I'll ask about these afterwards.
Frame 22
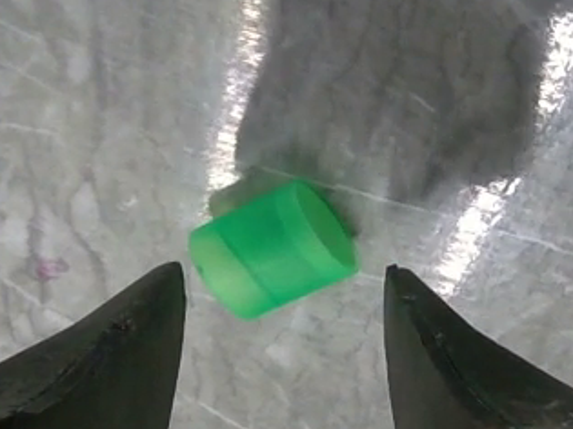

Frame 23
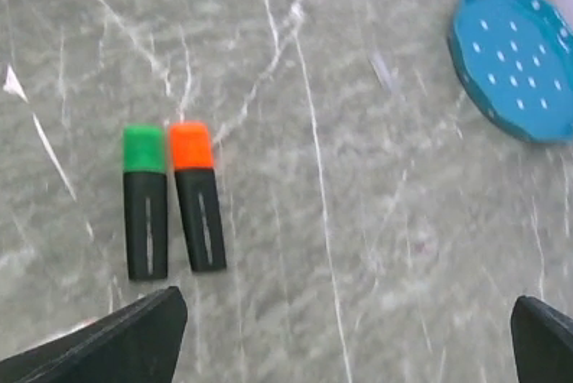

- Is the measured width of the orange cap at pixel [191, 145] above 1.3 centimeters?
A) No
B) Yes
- B
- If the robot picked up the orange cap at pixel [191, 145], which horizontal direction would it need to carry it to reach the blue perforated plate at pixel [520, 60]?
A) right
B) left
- A
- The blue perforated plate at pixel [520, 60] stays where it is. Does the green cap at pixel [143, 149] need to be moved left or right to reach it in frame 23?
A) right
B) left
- A
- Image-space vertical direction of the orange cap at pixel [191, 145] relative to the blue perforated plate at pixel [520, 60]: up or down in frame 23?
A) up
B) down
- B
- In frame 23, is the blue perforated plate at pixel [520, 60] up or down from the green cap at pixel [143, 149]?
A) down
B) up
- B
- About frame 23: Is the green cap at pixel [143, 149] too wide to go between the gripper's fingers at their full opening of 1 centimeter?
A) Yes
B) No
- A
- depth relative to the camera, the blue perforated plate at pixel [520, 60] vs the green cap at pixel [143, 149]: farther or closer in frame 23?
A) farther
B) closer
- A
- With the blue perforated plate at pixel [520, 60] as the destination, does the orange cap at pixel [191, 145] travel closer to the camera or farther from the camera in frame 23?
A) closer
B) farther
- B
